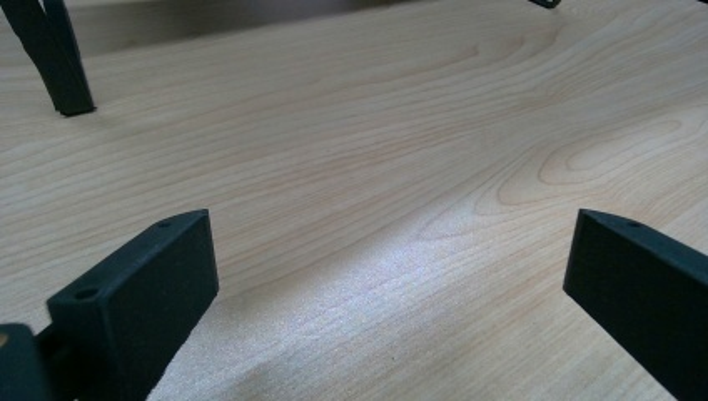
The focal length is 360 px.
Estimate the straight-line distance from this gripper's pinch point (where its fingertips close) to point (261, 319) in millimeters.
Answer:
86

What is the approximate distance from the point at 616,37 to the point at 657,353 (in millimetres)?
527

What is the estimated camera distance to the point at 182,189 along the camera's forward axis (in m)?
0.212

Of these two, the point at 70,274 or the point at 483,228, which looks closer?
the point at 70,274

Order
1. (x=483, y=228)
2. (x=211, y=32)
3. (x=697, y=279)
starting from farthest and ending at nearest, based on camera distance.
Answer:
1. (x=211, y=32)
2. (x=483, y=228)
3. (x=697, y=279)

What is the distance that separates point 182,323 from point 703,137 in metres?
0.417

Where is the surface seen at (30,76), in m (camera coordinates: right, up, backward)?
(-0.248, 0.096, -0.277)

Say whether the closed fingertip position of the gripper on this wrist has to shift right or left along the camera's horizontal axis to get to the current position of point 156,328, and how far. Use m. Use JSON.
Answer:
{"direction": "left", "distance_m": 0.049}

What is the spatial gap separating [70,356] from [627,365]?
0.208 meters

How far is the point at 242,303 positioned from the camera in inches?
6.59

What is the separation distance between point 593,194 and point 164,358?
0.267 meters

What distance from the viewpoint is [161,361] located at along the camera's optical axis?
72 mm

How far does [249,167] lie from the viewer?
0.230m

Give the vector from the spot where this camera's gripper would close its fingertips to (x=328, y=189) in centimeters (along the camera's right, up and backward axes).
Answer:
(-2.5, 1.3, -11.1)

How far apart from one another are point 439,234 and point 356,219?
0.048m

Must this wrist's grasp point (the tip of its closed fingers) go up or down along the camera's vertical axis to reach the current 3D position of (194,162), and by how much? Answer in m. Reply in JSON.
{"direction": "up", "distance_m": 0.030}

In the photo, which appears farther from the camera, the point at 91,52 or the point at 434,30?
the point at 434,30

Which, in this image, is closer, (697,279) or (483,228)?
(697,279)

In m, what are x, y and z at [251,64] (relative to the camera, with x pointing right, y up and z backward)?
(-0.090, 0.121, -0.321)

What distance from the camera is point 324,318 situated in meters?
0.166

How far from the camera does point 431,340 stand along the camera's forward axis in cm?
16.4

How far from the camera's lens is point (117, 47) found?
1.050 feet

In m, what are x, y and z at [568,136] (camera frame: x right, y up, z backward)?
(0.175, 0.052, -0.290)

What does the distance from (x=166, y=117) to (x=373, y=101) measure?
6.19 inches

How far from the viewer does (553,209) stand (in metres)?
0.230

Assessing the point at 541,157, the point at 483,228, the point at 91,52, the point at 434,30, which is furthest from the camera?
the point at 434,30

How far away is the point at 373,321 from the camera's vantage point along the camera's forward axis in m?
0.167
